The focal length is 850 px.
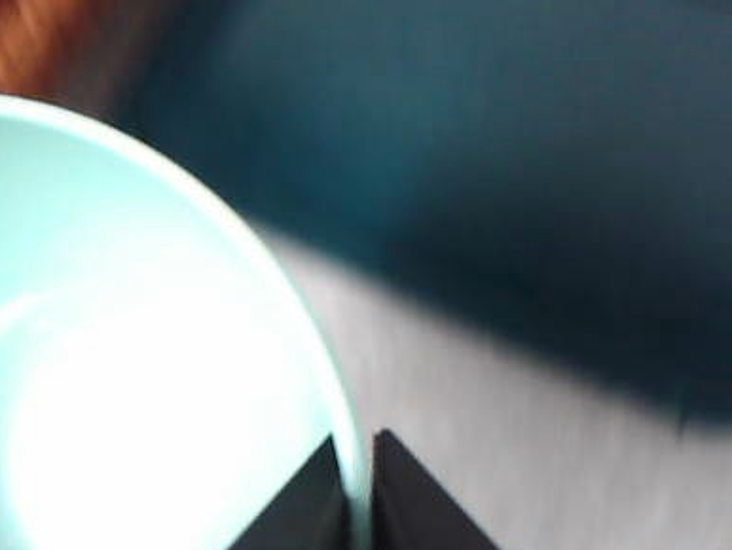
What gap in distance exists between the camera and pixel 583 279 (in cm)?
28.5

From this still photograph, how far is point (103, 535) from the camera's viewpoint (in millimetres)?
165

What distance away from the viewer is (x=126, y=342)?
16.5 centimetres

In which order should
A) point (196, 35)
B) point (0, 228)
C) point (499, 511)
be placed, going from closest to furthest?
point (0, 228) → point (499, 511) → point (196, 35)

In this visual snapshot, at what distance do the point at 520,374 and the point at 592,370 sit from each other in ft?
0.076

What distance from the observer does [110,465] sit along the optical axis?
6.55 inches

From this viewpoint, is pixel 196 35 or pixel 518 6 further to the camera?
pixel 196 35

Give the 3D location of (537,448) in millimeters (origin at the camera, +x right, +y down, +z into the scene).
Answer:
(56, 56, 279)

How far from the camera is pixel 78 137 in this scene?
123 millimetres

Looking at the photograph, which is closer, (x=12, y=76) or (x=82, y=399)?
(x=82, y=399)

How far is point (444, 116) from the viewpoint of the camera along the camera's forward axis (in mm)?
309

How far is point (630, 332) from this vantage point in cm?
27.9

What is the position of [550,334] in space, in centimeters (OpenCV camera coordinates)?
(6.1, 2.0, 28.3)

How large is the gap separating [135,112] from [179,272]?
0.199m

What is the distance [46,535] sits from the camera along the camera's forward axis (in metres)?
0.167

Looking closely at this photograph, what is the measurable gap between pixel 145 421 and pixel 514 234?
16.4cm

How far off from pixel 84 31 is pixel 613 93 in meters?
0.213

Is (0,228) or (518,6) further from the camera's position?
(518,6)

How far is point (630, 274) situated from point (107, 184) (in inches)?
7.63

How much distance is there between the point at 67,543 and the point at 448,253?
0.167 meters

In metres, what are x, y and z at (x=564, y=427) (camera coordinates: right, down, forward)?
(0.064, 0.049, 0.279)

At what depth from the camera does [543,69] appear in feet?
1.005

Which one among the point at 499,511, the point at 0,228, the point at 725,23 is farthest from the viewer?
the point at 725,23
